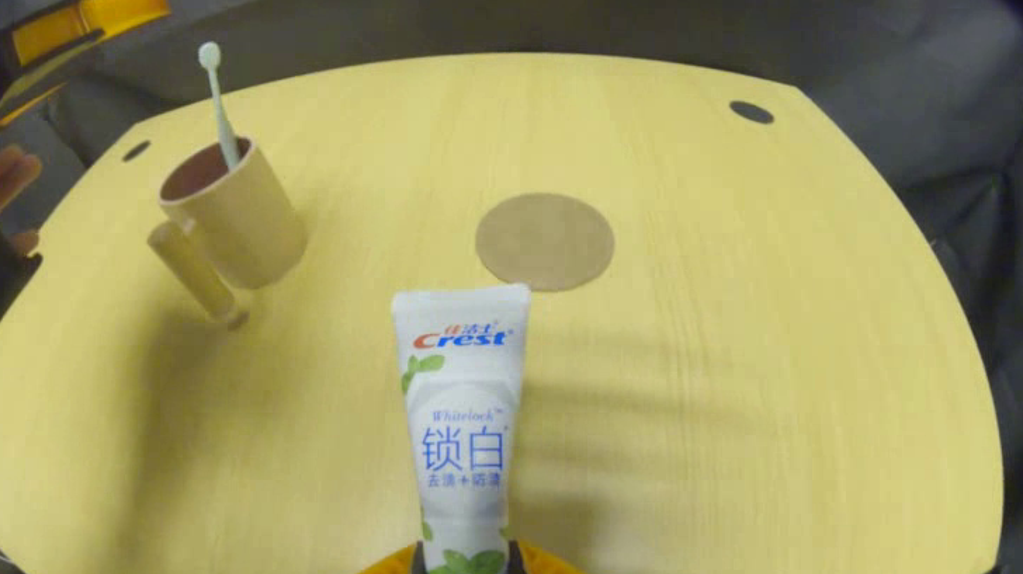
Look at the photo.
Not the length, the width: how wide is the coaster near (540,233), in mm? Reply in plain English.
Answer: The coaster near (540,233) is approximately 94mm in width.
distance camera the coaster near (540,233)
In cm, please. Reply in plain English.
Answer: The camera is separated from the coaster near (540,233) by 30.1cm.
